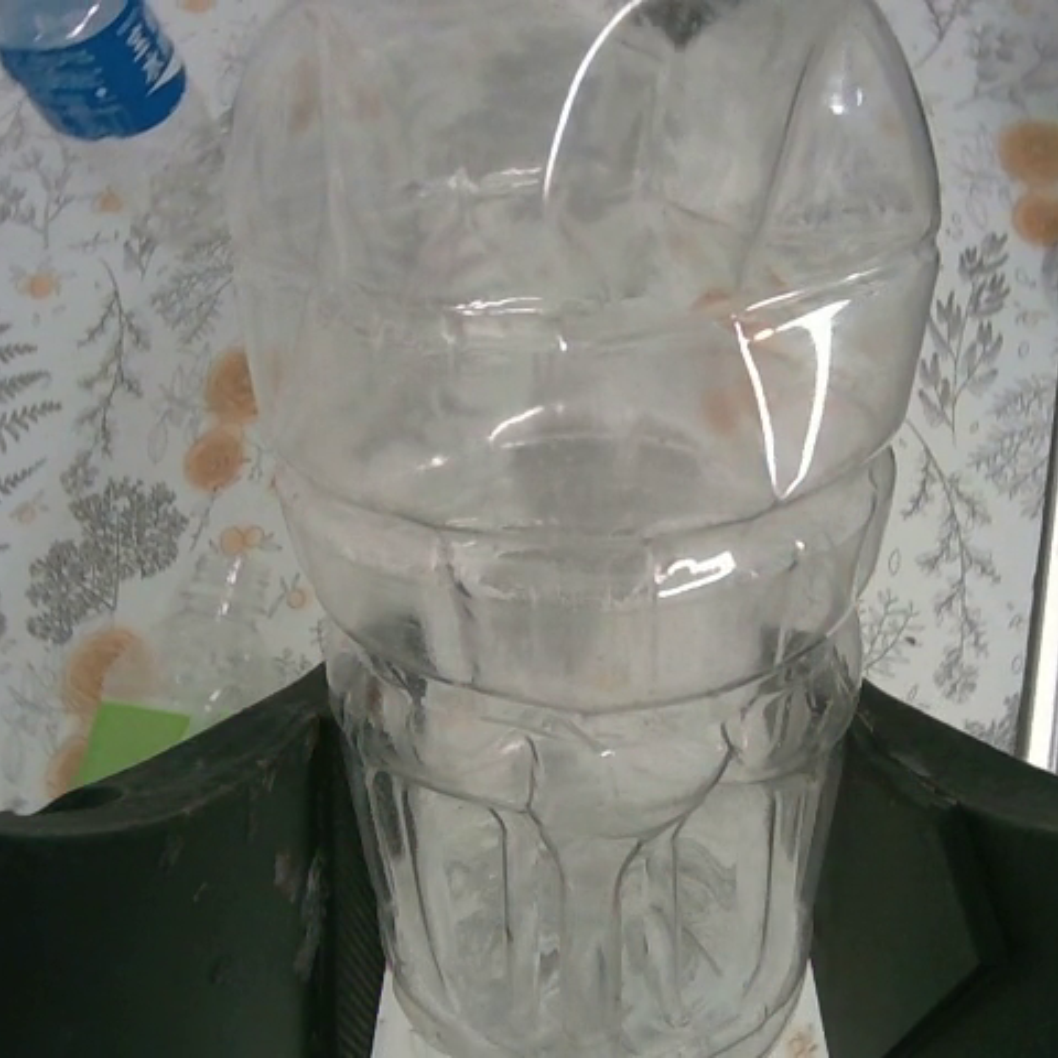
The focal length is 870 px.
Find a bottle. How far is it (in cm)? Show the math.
Location: (98, 65)
Edge pixels: (73, 139), (177, 55)
Size in pixels = sqrt((177 - 73)^2 + (139 - 55)^2) = 134 px
Real size: about 5.8 cm
Distance = focal length * real size / size in pixels = 870 * 5.8 / 134 = 37.7 cm
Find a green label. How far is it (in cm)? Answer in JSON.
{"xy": [126, 732], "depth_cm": 30.8}
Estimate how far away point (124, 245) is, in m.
0.444
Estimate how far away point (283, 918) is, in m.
0.088
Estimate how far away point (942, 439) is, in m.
0.387
